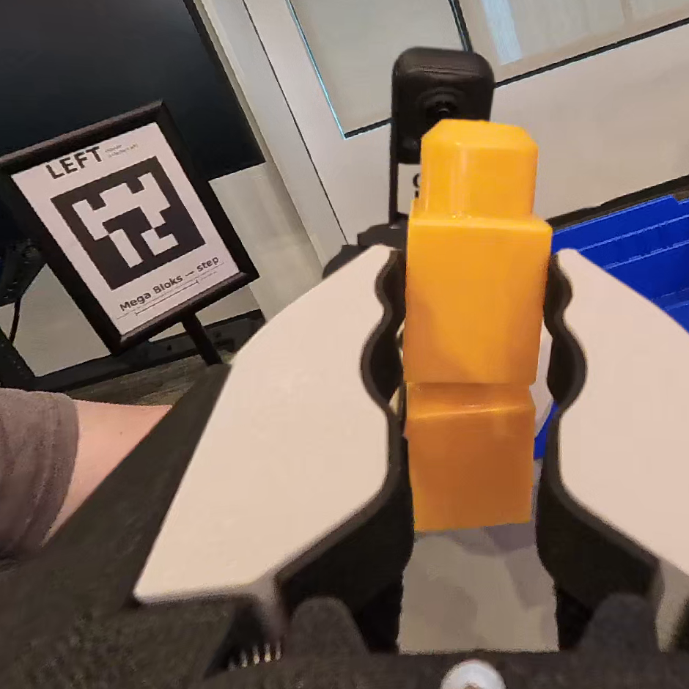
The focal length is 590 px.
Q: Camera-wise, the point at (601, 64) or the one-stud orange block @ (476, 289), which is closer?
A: the one-stud orange block @ (476, 289)
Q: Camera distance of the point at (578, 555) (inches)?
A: about 2.8 inches
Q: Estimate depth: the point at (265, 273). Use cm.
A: about 300.6 centimetres
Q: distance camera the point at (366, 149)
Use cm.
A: about 290.0 centimetres
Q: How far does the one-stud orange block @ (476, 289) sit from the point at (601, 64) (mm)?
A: about 2922 millimetres
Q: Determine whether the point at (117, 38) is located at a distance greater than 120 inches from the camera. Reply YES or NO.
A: NO
